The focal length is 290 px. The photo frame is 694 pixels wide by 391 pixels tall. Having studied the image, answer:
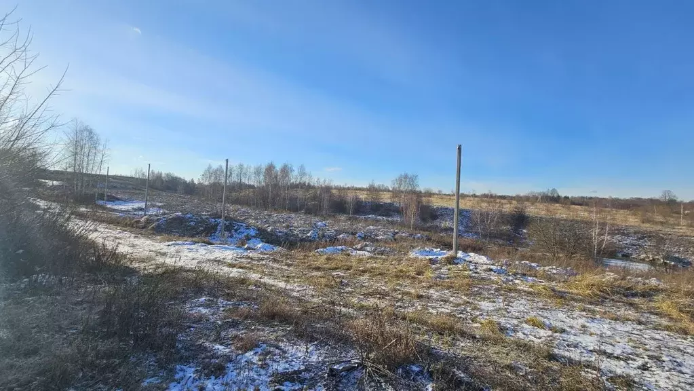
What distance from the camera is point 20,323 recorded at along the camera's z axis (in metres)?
4.05

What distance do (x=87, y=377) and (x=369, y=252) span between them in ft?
40.7

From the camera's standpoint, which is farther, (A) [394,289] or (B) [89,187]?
(B) [89,187]

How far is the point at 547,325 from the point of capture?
5605 millimetres

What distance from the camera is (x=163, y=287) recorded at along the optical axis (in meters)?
6.09

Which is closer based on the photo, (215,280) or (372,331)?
(372,331)

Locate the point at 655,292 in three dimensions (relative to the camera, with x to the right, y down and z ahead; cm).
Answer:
(864, 272, 820)

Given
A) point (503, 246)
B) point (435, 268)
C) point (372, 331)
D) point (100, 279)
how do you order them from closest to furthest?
point (372, 331), point (100, 279), point (435, 268), point (503, 246)

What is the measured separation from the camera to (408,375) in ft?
11.6

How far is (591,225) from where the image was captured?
93.1ft

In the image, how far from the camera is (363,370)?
3562 millimetres

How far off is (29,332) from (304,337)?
365cm

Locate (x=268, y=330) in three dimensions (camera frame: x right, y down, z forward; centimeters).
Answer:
(-130, 222, 484)

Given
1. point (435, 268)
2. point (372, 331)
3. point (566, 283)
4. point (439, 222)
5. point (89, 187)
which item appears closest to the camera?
point (372, 331)

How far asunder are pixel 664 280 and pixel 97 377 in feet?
49.7

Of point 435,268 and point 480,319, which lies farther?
point 435,268

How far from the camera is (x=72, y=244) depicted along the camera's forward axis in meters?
7.02

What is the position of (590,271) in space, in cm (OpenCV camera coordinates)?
(881, 276, 1060)

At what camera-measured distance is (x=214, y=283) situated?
24.6ft

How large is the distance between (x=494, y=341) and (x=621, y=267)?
13.7m

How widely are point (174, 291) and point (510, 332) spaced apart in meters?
6.77

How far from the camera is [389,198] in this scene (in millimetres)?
53156

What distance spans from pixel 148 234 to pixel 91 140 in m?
23.0
